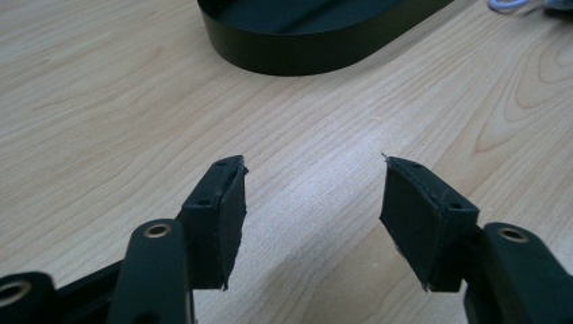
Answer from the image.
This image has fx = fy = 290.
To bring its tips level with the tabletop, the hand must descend 3.1cm.
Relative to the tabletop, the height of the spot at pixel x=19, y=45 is 0.0cm.
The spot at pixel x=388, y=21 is 1.8cm above the tabletop.
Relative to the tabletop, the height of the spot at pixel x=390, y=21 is 1.7cm.
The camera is 12.8cm above the tabletop.
